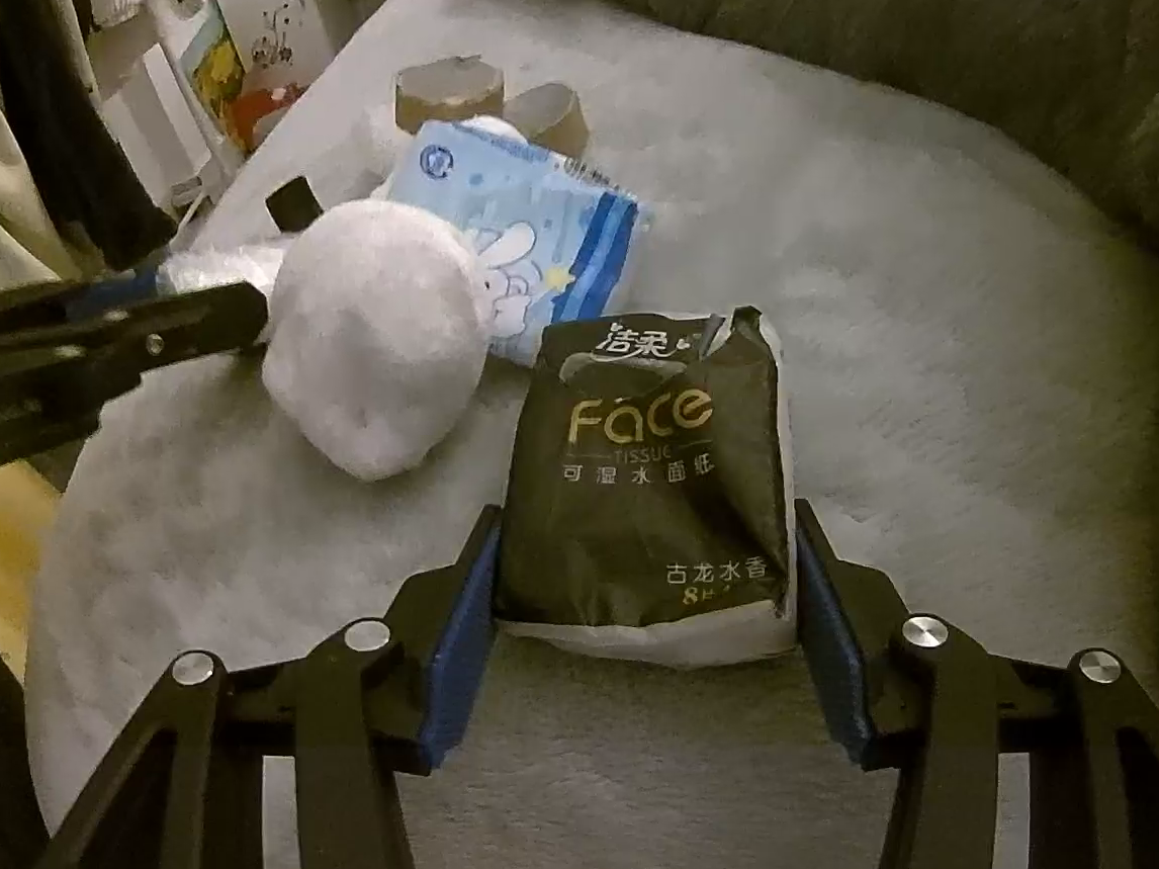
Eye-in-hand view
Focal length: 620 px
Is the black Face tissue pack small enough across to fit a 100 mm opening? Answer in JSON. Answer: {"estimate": true}
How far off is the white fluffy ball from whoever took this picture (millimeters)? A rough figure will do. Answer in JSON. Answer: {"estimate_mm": 125}
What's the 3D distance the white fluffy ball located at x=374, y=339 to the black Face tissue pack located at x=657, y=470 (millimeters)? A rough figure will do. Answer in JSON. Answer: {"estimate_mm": 66}
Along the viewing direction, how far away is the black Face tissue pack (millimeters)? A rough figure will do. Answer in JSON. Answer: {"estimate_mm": 111}
